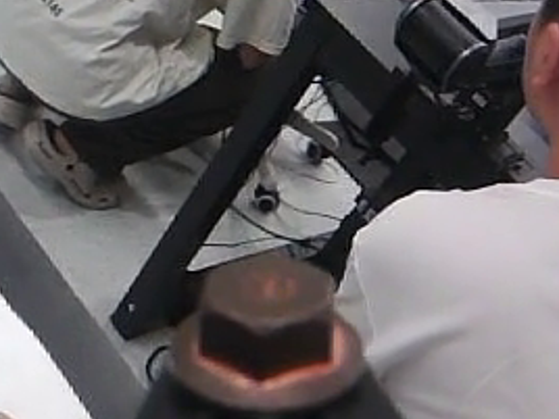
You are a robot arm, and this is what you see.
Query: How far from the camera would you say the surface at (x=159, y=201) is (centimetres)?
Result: around 219.6 centimetres
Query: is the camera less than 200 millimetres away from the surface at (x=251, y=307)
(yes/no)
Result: yes
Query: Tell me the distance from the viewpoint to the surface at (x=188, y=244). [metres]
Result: around 1.762 metres
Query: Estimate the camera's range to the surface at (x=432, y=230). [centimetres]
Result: around 74.3 centimetres
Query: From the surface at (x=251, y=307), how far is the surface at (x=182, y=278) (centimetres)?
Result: around 178.0 centimetres
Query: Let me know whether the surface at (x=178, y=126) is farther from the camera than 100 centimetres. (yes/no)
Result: yes
